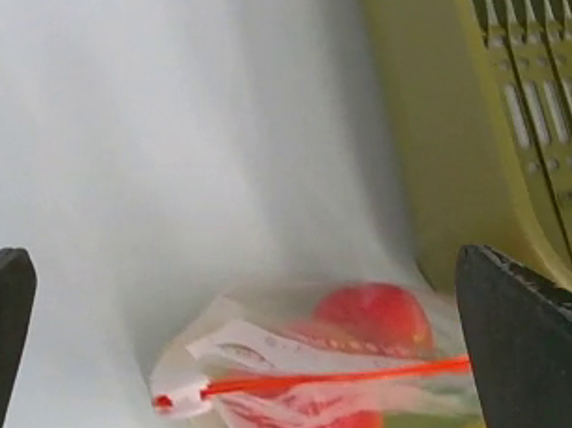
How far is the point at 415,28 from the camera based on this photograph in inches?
15.37

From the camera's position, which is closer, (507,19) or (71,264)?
(71,264)

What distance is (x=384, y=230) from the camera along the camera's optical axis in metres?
0.47

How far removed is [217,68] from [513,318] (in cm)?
37.3

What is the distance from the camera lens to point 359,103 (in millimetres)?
486

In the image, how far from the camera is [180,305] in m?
0.43

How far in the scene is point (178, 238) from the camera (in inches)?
17.22

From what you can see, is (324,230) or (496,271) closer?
(496,271)

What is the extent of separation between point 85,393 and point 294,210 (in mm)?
165

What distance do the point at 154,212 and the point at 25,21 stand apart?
14.5 cm

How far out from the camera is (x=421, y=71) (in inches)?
15.63

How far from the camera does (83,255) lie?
0.42 meters

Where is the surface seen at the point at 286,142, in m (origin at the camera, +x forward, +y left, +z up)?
(0.469, 0.000, 0.047)

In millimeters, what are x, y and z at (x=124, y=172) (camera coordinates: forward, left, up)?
(437, 98, 26)

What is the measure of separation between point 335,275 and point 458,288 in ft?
0.99

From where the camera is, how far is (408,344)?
0.37m

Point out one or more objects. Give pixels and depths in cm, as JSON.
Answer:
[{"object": "bag", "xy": [343, 399], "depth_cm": 34.4}]

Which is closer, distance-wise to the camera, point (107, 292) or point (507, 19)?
point (107, 292)
